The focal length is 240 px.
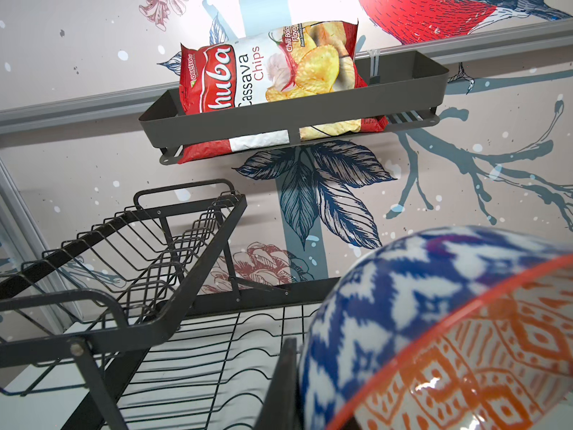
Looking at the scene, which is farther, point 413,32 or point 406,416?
point 413,32

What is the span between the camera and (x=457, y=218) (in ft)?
1.64

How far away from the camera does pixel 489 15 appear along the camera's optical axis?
1.231 feet

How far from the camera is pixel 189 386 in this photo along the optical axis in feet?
1.24

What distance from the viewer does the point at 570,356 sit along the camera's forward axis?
8.5 cm

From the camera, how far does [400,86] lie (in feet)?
0.91

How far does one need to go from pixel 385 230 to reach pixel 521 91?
1.116 ft

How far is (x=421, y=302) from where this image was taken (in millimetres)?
50

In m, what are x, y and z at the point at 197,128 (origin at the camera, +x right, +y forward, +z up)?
(-0.112, 0.317, 0.104)

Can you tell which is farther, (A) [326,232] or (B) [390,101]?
(A) [326,232]

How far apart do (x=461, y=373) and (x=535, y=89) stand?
55.0 cm

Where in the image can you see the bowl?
(444,316)

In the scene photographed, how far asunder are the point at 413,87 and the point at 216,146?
0.26 m

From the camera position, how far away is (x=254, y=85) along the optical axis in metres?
0.34

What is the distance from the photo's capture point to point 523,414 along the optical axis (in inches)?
3.83

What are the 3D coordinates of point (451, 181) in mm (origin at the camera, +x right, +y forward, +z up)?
(344, 477, 65)

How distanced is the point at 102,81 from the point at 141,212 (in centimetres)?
25.1
